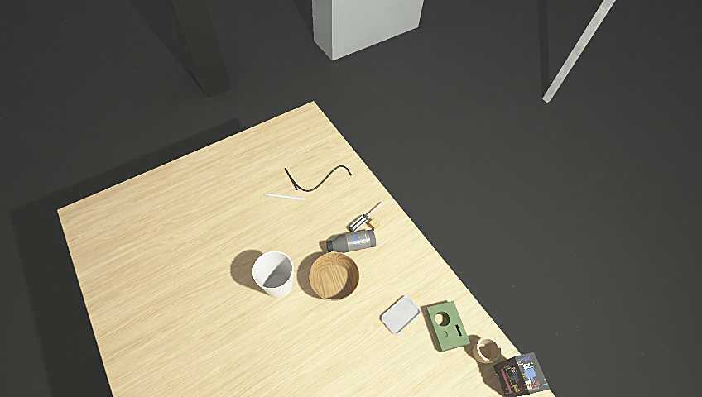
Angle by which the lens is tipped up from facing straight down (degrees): 32 degrees
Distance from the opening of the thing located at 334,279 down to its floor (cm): 4.8 cm
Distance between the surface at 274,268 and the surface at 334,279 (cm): 15.1 cm
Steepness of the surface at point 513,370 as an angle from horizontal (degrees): 90 degrees
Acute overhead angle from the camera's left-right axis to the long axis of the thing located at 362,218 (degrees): 45 degrees
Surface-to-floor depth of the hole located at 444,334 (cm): 0.4 cm
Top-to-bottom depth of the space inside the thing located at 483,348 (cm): 4.2 cm
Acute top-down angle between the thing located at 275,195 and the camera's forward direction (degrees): 87 degrees
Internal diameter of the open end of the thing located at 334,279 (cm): 11.8 cm
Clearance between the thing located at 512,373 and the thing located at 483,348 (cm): 0.7 cm
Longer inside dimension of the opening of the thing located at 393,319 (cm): 8.6 cm
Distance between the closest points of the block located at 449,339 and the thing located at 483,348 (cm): 1.1 cm
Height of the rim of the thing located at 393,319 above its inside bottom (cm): 0.8 cm
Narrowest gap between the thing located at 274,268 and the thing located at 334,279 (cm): 3.9 cm
